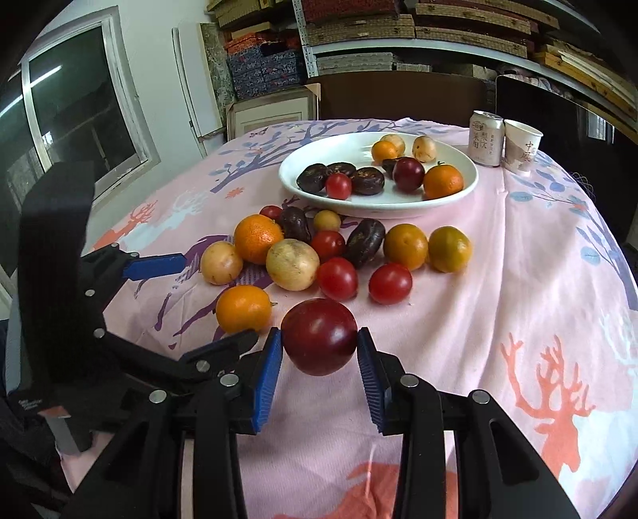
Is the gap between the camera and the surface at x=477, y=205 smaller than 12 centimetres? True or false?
False

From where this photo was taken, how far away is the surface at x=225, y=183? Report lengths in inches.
15 inches from the camera.

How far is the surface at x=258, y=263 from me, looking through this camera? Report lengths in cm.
It's about 21 centimetres away.

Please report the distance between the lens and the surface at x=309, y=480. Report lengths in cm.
Estimated at 10 centimetres.

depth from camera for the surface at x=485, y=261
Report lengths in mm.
Estimated at 183 millimetres.

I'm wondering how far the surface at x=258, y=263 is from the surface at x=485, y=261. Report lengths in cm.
~20 centimetres

